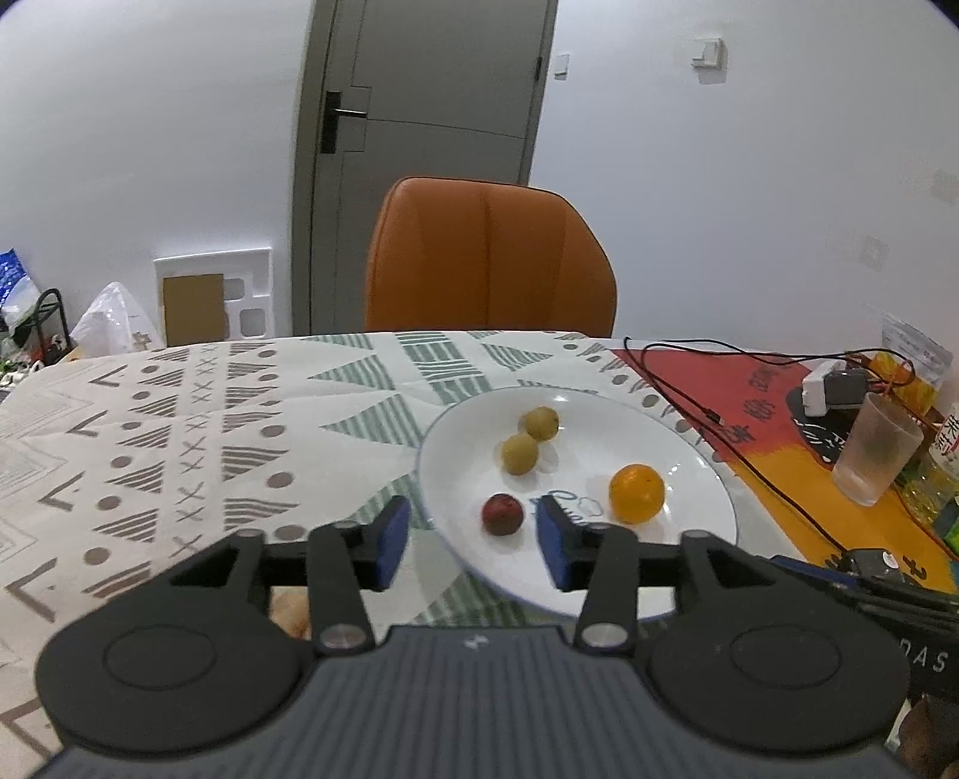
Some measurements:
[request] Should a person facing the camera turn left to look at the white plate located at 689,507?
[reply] yes
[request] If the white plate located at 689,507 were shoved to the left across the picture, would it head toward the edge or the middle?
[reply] the middle
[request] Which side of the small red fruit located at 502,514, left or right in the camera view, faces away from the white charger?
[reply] left
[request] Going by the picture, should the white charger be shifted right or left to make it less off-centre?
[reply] left
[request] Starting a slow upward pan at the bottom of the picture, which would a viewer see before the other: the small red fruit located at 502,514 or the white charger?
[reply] the small red fruit
